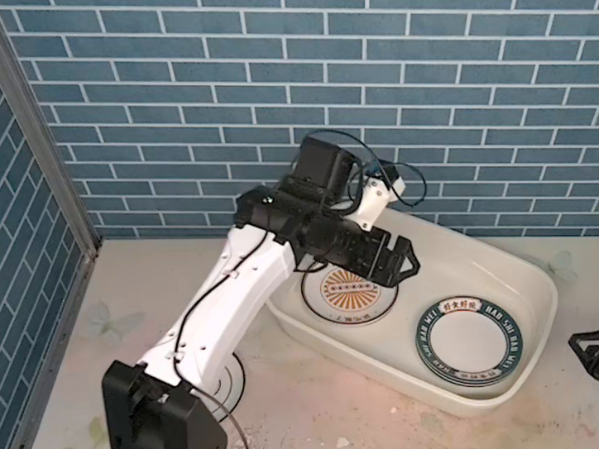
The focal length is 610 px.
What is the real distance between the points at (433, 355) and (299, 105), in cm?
48.2
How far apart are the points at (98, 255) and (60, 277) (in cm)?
8.8
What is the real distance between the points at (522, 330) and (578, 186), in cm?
32.0
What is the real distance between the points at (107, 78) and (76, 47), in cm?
6.0
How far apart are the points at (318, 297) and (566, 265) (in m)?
0.497
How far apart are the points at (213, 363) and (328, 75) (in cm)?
61.5
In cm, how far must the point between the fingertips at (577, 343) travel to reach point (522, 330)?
28.9
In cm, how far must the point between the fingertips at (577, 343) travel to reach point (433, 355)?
29.0
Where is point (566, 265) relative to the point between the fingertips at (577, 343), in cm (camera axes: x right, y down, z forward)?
12.7, -12.1, 41.6
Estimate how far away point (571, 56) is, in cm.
97.1
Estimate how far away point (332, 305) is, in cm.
110.3
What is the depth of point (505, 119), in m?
1.058
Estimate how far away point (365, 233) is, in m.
0.770
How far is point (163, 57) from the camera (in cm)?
96.6
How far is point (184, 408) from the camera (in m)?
0.510
